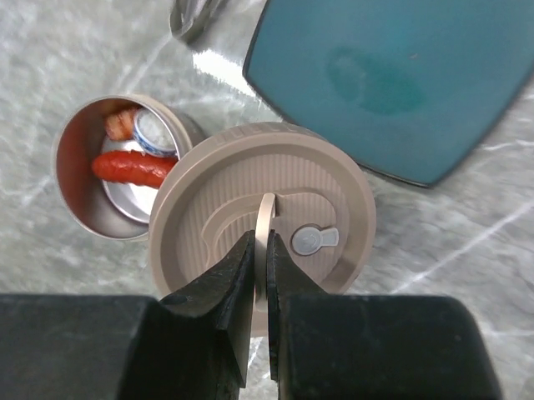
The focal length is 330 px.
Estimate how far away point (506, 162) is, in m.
0.241
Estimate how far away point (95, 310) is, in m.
0.033
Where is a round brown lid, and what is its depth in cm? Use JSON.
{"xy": [210, 197], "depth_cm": 15.6}
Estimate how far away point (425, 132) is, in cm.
23.5
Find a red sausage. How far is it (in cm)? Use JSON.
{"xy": [138, 168], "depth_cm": 26.2}
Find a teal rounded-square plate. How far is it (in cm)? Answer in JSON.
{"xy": [403, 82], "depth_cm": 23.8}
